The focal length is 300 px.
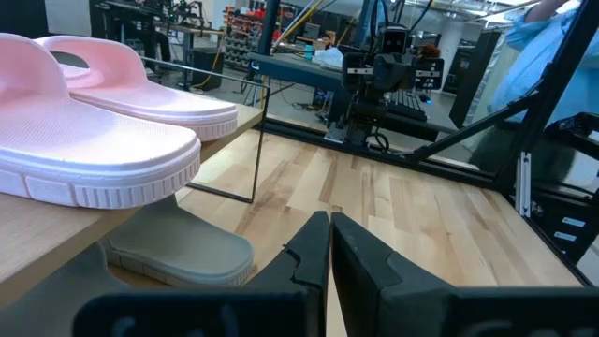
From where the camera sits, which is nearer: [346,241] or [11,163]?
[346,241]

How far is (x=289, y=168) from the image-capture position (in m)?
0.594

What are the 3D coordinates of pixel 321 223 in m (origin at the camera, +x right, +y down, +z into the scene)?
(0.006, 0.016, 0.093)

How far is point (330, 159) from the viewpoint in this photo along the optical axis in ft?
2.208

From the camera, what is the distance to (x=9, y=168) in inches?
5.90

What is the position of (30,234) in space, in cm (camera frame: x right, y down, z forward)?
(-12.7, 2.9, 14.0)

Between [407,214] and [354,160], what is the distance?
212mm

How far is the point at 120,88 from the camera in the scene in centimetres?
29.1

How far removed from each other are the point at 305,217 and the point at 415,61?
0.335 meters

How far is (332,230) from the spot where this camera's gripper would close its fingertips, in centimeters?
2.0

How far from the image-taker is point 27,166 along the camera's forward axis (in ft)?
0.489

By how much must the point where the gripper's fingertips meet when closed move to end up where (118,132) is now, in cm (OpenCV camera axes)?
(-12.6, -4.4, 8.1)

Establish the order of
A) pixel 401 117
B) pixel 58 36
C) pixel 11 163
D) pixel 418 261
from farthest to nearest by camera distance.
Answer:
pixel 401 117 > pixel 418 261 > pixel 58 36 > pixel 11 163

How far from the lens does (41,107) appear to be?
20.8 centimetres

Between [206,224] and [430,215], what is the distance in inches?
15.07

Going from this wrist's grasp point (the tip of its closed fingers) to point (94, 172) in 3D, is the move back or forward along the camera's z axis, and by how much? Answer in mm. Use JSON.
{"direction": "forward", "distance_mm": 41}

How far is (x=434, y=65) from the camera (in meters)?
0.551

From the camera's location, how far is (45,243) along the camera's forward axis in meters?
0.137

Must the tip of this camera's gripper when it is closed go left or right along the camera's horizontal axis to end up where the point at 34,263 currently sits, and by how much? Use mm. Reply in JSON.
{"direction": "left", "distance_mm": 125}

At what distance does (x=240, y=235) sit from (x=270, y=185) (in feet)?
0.453

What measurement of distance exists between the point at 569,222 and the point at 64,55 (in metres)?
0.963

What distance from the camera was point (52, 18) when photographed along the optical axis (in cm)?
377.4

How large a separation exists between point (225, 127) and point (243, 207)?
21.0 centimetres

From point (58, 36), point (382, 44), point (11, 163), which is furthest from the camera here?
point (382, 44)

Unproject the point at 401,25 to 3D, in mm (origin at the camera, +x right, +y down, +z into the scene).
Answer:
(181, -267, 551)

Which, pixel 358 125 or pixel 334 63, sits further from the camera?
pixel 334 63

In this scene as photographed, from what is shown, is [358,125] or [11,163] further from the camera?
[358,125]
